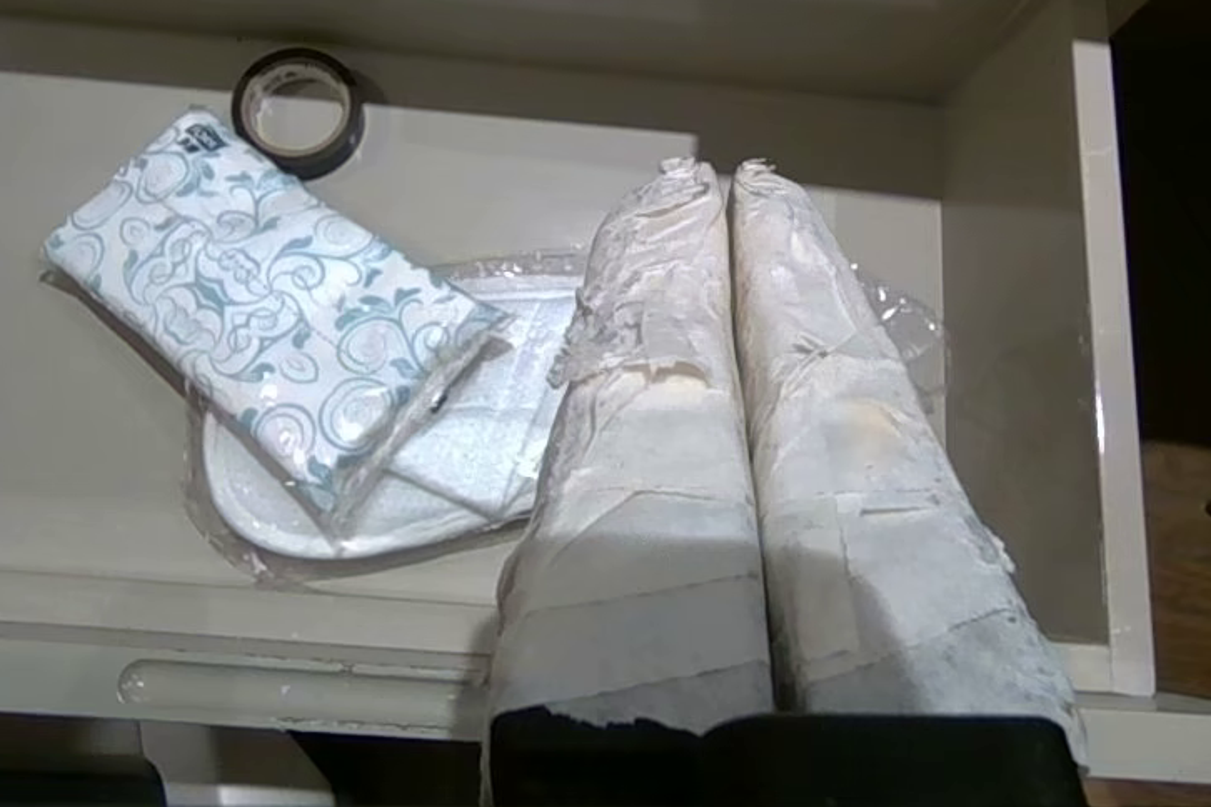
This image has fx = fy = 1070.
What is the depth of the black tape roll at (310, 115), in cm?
55.9
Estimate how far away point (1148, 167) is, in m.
1.04
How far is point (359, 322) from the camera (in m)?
0.45
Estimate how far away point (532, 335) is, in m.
0.47
